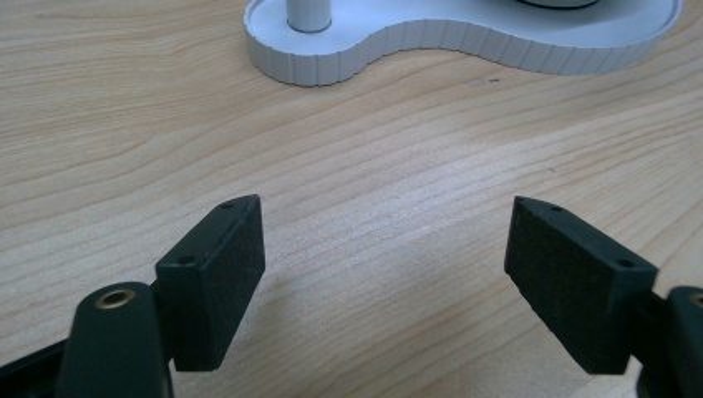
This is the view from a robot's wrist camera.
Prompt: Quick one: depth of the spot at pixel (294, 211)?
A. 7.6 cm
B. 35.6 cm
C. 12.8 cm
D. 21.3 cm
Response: C

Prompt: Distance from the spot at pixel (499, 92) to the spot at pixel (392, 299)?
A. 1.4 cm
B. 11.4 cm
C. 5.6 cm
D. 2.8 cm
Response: B

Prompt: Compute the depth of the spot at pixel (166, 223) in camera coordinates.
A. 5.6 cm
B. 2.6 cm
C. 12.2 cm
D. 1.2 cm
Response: C

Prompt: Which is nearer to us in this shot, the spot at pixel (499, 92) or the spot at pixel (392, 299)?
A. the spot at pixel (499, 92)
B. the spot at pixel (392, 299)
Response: B

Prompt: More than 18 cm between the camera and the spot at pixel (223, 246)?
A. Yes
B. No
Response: B

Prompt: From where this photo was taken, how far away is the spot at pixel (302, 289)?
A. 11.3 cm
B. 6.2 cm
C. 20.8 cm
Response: A

